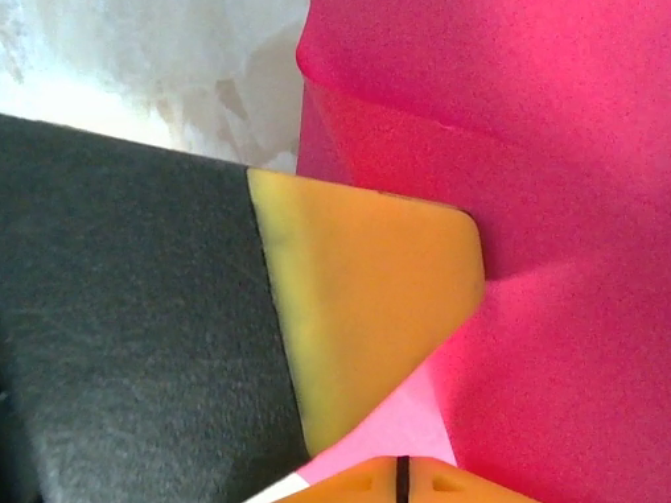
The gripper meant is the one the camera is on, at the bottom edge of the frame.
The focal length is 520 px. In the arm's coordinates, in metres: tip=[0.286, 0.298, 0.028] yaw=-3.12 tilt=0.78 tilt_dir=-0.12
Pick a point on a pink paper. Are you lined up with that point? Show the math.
Pink paper: at (620, 116)
Going straight down, the gripper lands at: (462, 441)
Error right in the image ≈ 0.023 m
Error up in the image ≈ 0.063 m
Image right, in the arm's axes = (cos(yaw), sin(yaw)) = (cos(-3.12), sin(-3.12)) = (-1.000, -0.022)
Image up, in the arm's axes = (-sin(yaw), cos(yaw)) = (0.022, -1.000)
Move = error right * image right + error up * image up = 0.023 * (-1.000, -0.022) + 0.063 * (0.022, -1.000) = (-0.022, -0.064) m
New position = tip + move = (0.286, 0.298) + (-0.022, -0.064) = (0.264, 0.234) m
Distance to move = sqrt((-0.022)^2 + (-0.064)^2) = 0.068 m
Lined up (within 0.02 m)? 0.068 >= 0.02, so no
